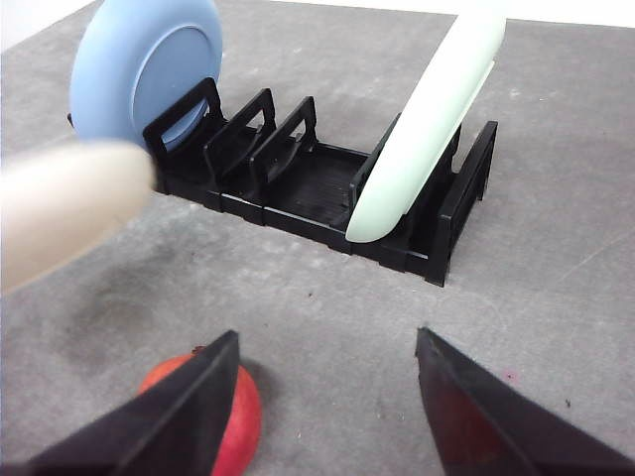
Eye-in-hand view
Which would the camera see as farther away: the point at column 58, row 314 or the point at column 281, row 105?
point at column 281, row 105
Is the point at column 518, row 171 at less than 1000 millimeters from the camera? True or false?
True.
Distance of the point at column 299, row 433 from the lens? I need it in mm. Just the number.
296
